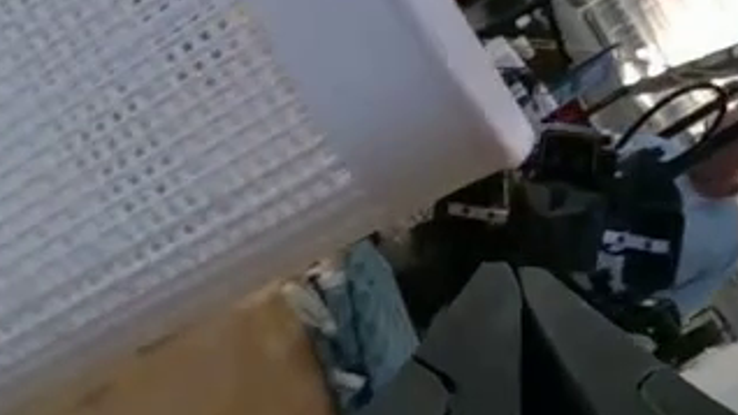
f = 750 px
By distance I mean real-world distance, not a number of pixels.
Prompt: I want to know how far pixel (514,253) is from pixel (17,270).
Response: Approximately 44.9 cm

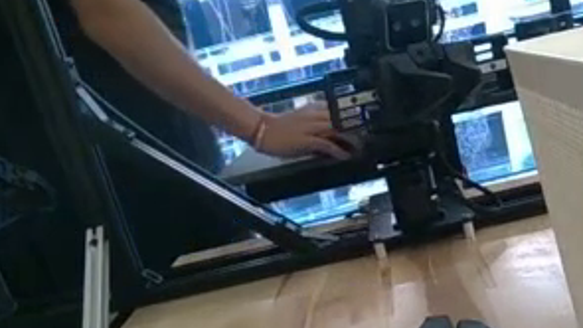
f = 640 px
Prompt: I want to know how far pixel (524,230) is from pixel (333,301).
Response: Approximately 23.4 cm

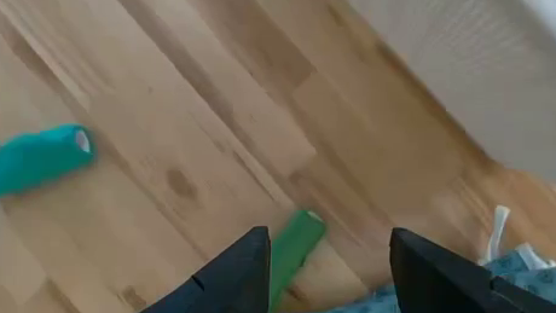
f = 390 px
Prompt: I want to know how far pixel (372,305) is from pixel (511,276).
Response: Approximately 9.8 cm

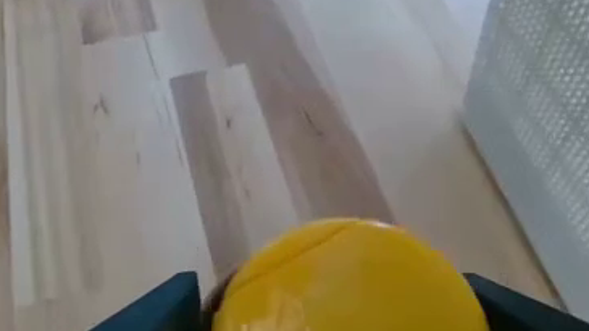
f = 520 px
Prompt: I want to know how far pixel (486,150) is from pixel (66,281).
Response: Approximately 20.8 cm

